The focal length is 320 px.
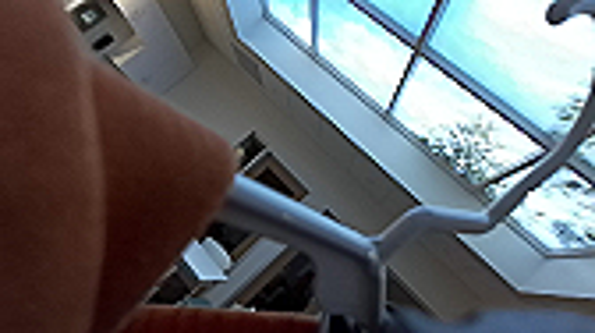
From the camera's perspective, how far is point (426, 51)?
7.162 feet

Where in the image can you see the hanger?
[355, 253]

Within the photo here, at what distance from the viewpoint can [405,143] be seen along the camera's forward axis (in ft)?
9.40

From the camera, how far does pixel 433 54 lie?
217.5 cm
